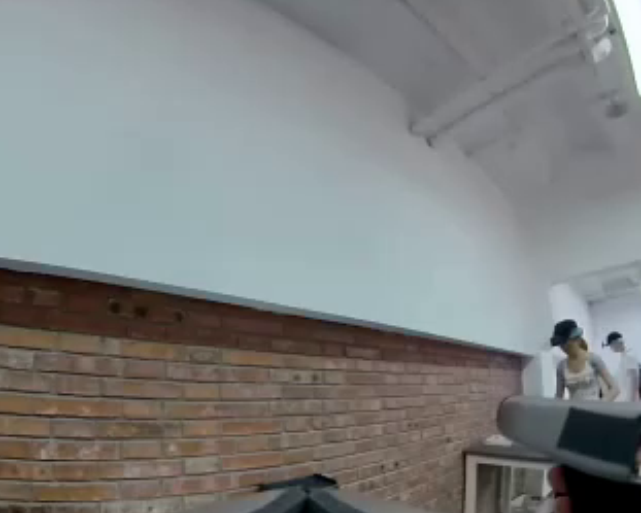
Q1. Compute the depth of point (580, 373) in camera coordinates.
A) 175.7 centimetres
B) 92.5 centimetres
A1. A

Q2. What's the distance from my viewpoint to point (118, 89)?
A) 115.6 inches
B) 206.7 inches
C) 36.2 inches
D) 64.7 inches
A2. C

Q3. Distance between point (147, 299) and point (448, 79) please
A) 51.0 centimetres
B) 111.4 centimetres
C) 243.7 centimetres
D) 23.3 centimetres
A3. C

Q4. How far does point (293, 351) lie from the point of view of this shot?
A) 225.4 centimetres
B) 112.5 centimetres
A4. B

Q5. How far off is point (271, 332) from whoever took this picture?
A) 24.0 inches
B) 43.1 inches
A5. B

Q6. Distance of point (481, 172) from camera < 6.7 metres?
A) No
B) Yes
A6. B

